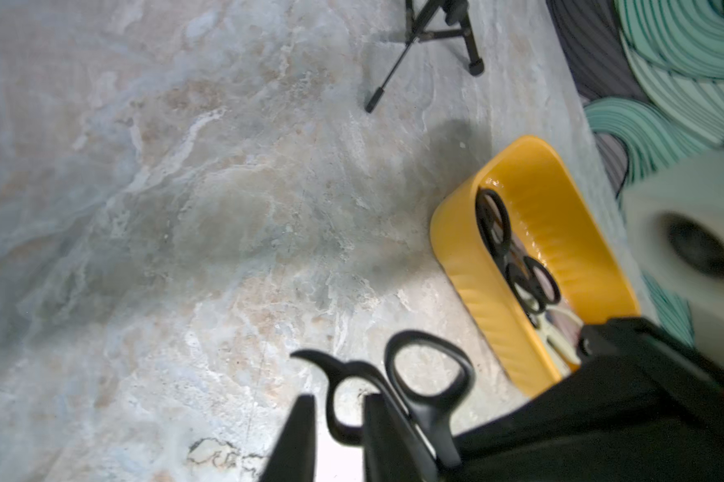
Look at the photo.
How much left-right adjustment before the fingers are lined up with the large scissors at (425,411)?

right by 3.2cm

